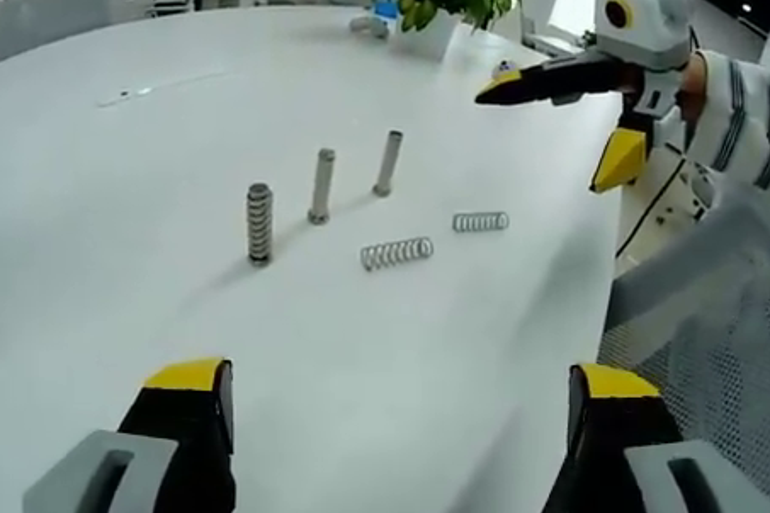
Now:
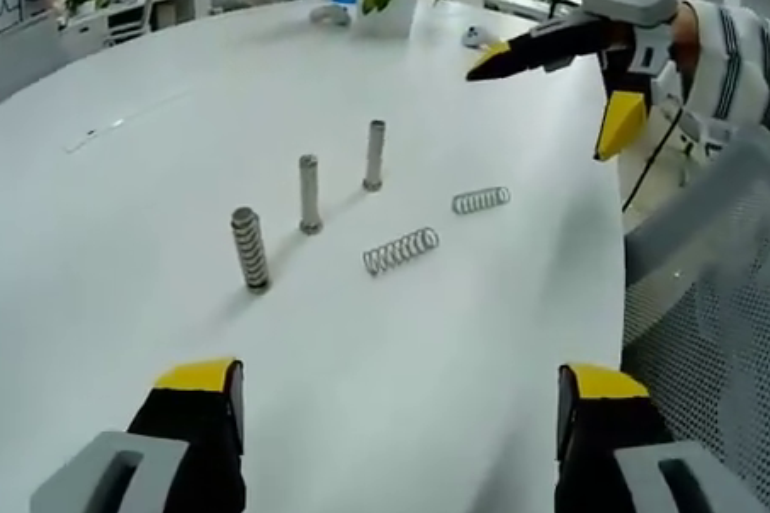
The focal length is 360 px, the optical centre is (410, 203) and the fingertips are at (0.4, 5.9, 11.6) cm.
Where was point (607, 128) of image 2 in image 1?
[606, 161]
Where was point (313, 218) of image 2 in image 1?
[321, 209]
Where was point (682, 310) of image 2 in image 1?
[655, 359]
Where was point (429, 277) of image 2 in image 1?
[421, 282]
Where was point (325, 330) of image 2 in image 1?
[315, 312]
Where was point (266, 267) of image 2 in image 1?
[270, 243]
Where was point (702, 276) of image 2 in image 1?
[681, 328]
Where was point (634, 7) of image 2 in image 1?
[648, 51]
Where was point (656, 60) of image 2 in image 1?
[662, 103]
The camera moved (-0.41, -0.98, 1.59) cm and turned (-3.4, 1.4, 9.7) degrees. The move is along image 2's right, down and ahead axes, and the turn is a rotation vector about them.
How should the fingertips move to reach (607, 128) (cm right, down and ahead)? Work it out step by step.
In image 1: (606, 161)
Lens distortion: too large to triangulate
Depth by eye ≈ 19.3 cm
Right of the camera ≈ 12.1 cm
Down from the camera ≈ -4.6 cm
Offset = (right, down, depth) - fingertips = (12.1, -4.6, 19.3) - (0.4, 5.9, 11.6) = (11.7, -10.5, 7.7) cm
Between the fingers? no
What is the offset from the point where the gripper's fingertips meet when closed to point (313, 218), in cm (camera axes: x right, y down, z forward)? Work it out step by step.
In image 1: (321, 209)
Lens distortion: small
Corrected for the turn = (321, 209) rotated by (3.4, -1.4, -9.7) degrees = (312, 203)
Disparity in y = 203 - 218 = -15 px
Pixels from centre = 203 - 203 = 0 px
Depth = (focal length × move down - pixels from centre × move ahead) / disparity = (360 × (-0.98) - 0 × 1.59) / (-15) = (-352.8 - 0) / (-15) = -352.8 / (-15) = 23.5 cm
Right of the camera ≈ -6.5 cm
Down from the camera ≈ 1.0 cm
Offset = (right, down, depth) - fingertips = (-6.5, 1.0, 23.5) - (0.4, 5.9, 11.6) = (-6.9, -4.9, 11.9) cm
Between the fingers? no
